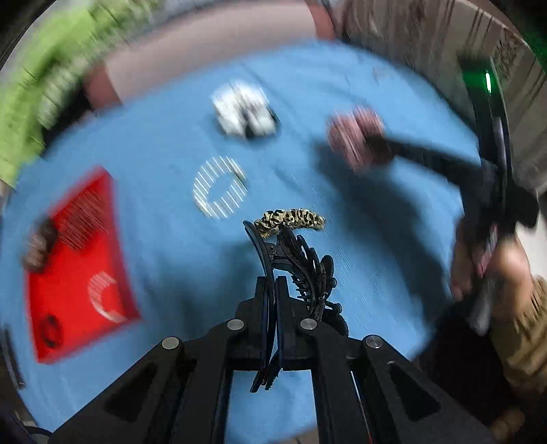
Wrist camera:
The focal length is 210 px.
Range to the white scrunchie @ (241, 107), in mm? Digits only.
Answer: 254
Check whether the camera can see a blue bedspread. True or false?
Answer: True
